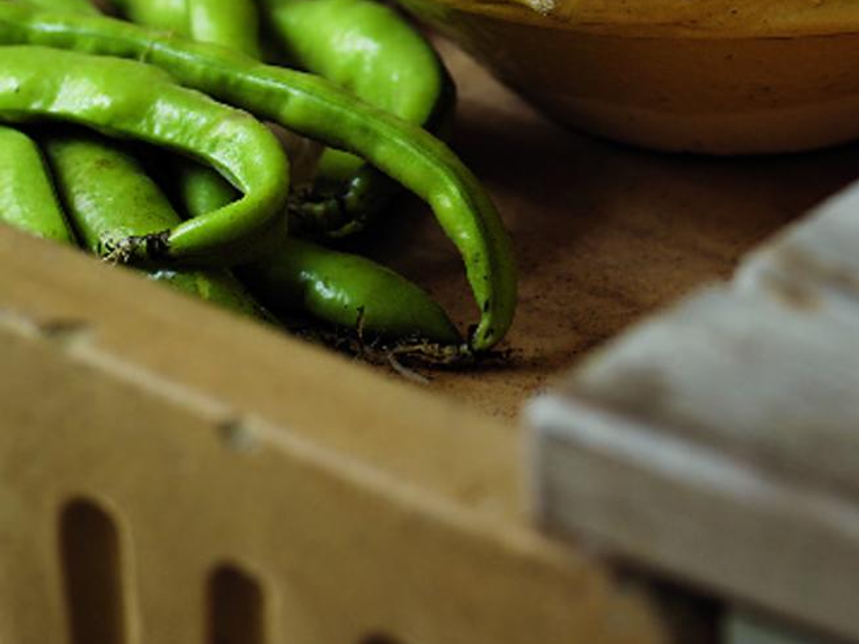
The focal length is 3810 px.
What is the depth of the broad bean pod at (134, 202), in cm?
106.4
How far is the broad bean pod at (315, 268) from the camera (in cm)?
104.9
